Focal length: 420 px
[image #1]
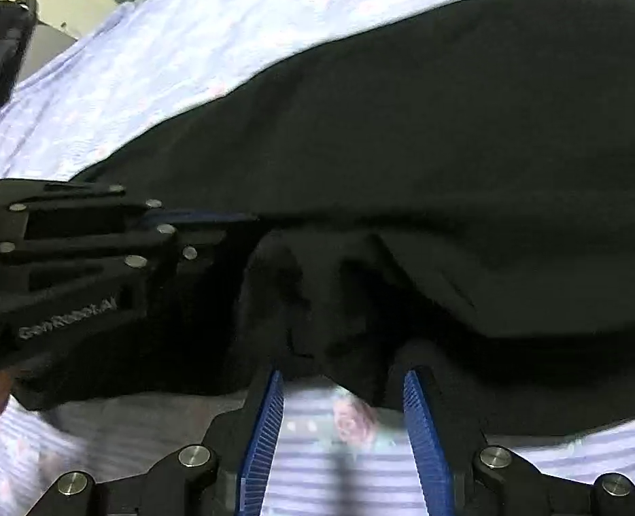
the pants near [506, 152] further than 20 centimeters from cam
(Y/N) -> N
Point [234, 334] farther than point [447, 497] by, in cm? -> approximately 10.8 centimeters
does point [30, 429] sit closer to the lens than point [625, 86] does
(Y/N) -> N
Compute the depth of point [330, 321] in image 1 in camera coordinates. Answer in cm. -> approximately 14.5 centimeters
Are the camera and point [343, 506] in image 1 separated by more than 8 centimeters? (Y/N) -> Y
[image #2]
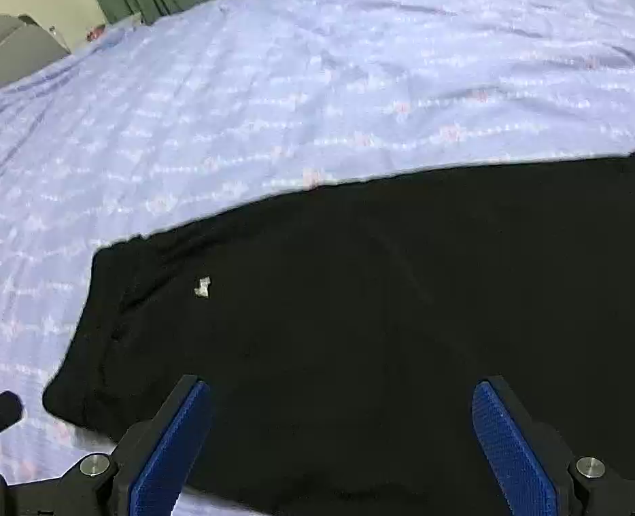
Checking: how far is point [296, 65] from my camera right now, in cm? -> approximately 54.8 centimeters
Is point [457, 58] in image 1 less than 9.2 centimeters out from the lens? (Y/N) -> N
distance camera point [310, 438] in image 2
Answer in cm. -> approximately 23.3 centimeters
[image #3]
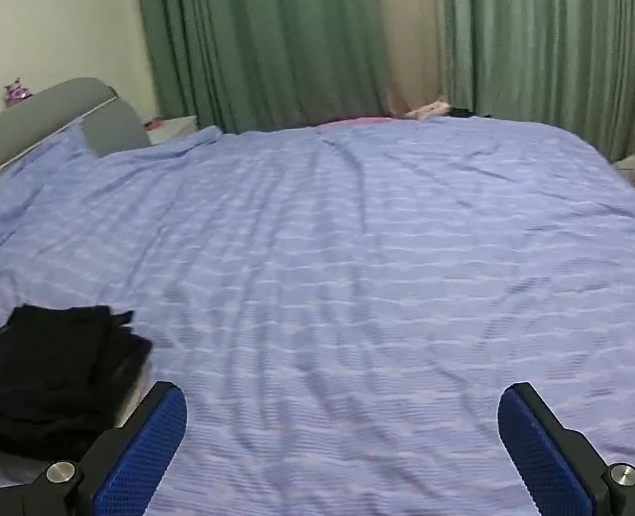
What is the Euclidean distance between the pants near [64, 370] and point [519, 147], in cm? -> approximately 148.7 centimeters
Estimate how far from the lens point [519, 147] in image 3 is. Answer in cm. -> approximately 134.6 centimeters
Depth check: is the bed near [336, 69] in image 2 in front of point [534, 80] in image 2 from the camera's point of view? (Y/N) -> N
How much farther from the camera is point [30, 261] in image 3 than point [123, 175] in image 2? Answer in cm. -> 38.6 centimeters
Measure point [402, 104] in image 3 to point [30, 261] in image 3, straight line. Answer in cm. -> approximately 210.1 centimeters
